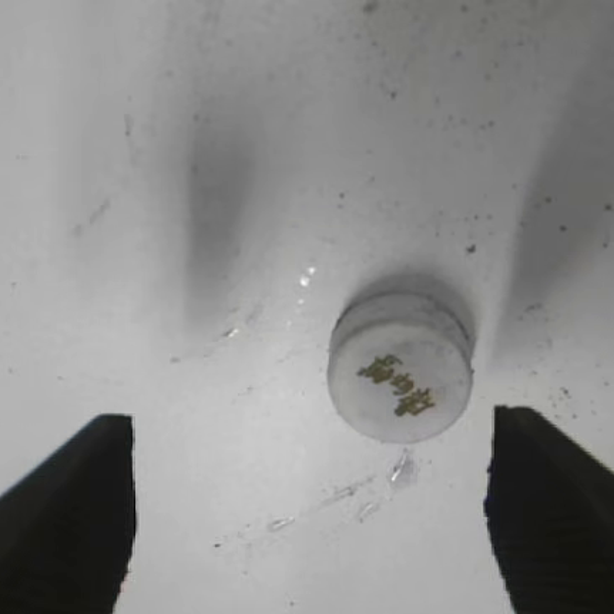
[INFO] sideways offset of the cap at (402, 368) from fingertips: 18 mm right
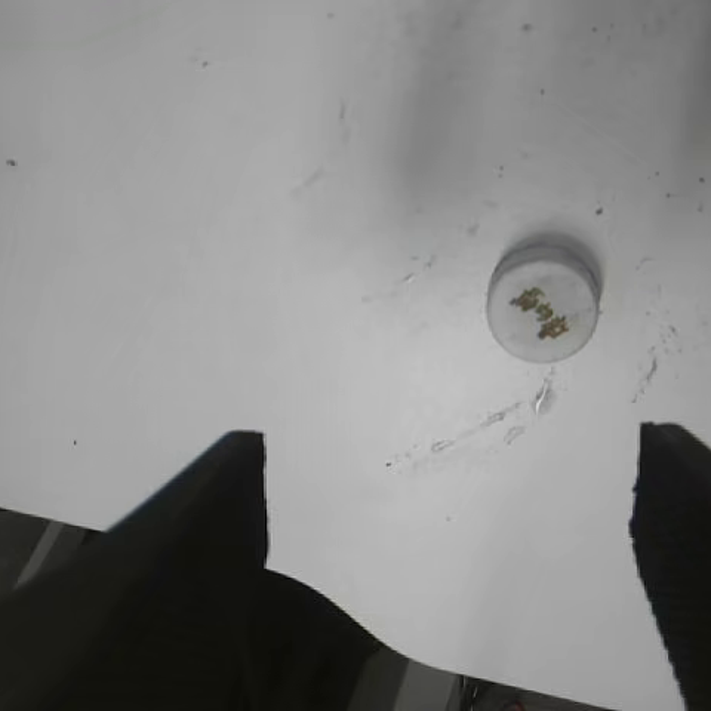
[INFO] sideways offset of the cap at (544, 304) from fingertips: 24 mm right
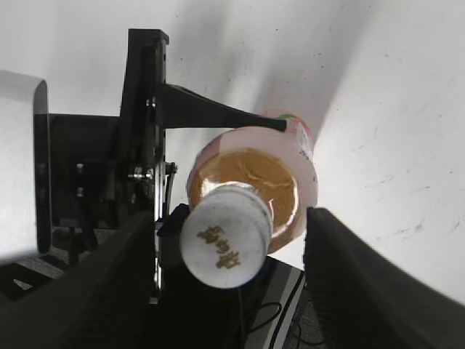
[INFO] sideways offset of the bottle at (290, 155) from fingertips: 27 mm right
